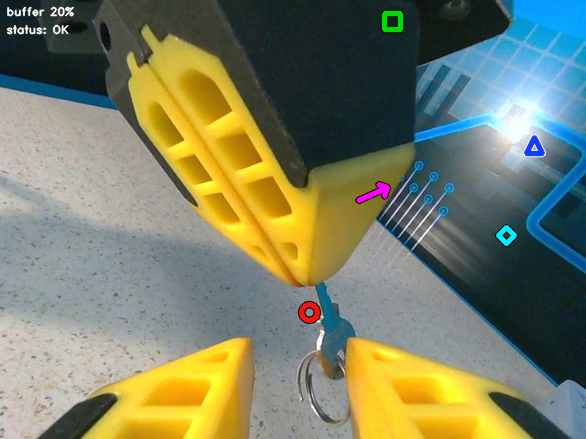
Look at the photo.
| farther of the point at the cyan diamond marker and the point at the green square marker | The point at the cyan diamond marker |
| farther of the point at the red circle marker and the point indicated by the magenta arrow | The point at the red circle marker |
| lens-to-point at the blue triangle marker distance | 553 millimetres |
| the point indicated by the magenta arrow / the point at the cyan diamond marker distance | 598 millimetres |
